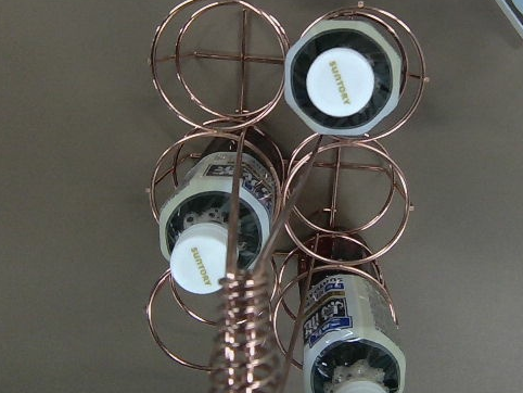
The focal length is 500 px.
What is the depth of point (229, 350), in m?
0.266
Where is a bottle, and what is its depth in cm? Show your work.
Position in the image: (343, 67)
Endpoints: (343, 21), (343, 136)
Apparent span = 136 − 21 = 115 px
True span ≈ 6.7 cm
Depth = focal length × true span / apparent span = 500 × 6.7 / 115 = 29.1 cm
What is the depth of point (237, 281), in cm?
26.9
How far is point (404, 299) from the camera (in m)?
0.487
